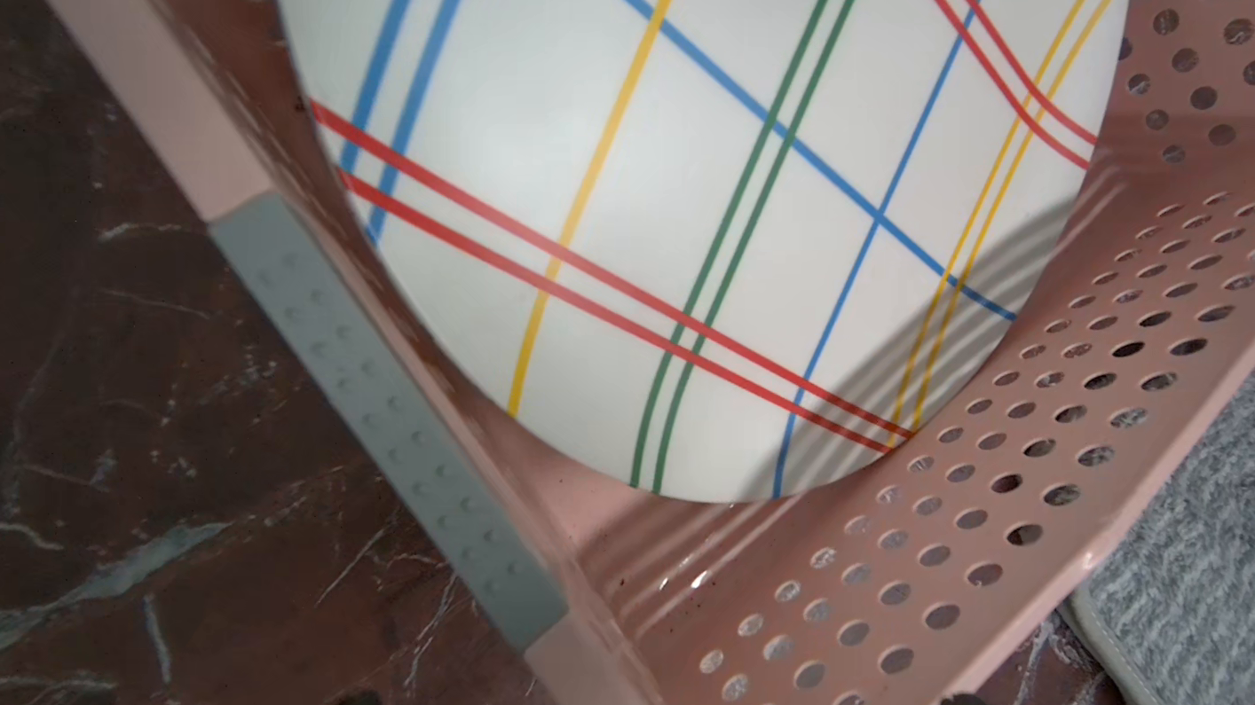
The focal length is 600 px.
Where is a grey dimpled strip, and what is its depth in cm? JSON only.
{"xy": [271, 249], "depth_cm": 9.4}
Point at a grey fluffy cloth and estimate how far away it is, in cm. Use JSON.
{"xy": [1229, 571], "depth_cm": 23.7}
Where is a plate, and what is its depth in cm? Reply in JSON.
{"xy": [708, 191], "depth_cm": 15.4}
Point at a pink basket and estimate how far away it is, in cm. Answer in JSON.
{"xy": [750, 648], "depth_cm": 16.9}
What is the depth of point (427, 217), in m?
0.125
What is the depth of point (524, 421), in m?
0.141
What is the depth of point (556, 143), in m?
0.134
